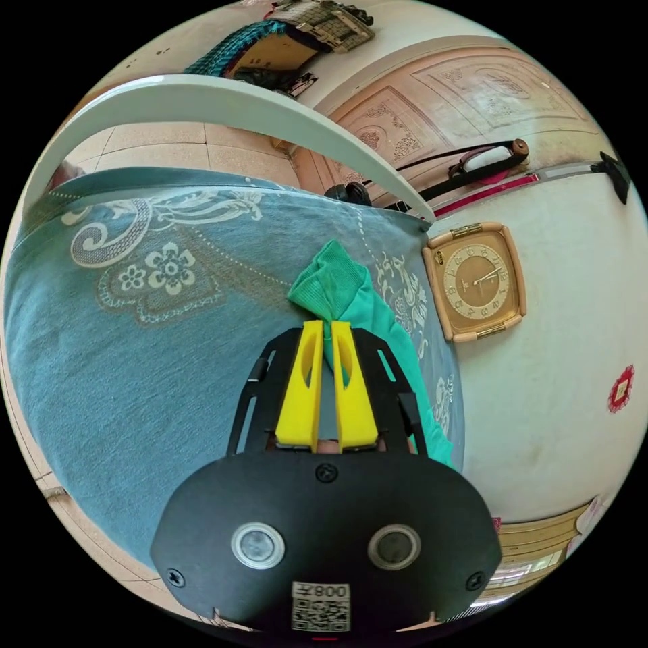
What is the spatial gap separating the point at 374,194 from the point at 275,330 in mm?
943

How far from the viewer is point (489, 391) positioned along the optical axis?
794mm

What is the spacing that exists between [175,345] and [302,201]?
282 mm

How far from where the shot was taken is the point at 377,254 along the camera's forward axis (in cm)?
41.7

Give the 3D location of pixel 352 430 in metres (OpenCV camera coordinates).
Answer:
(0.010, 0.037, 0.064)

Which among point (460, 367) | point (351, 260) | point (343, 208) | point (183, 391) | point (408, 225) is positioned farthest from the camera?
point (460, 367)

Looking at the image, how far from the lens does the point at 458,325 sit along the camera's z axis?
71.0 centimetres

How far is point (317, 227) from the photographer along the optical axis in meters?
0.29

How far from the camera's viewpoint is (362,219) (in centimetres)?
39.7

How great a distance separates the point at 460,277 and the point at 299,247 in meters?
0.72

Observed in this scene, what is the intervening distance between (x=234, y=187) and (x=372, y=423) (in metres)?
0.30

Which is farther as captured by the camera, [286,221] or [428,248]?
[428,248]

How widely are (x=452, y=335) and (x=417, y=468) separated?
0.85 meters

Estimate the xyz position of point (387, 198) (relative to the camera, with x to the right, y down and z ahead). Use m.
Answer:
(0.302, -0.645, 0.777)

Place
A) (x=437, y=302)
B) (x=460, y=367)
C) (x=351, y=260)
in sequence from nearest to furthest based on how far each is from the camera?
1. (x=351, y=260)
2. (x=437, y=302)
3. (x=460, y=367)

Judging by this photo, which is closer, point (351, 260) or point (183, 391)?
point (183, 391)

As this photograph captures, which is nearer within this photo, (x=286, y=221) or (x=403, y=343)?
(x=286, y=221)

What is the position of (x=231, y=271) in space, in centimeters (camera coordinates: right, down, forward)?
(-10.2, -6.4, 18.4)

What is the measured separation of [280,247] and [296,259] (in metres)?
0.03

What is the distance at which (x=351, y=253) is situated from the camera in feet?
1.12

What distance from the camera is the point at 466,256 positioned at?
0.61 metres

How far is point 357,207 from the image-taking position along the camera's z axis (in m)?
0.40

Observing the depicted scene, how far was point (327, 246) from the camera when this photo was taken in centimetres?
27.6
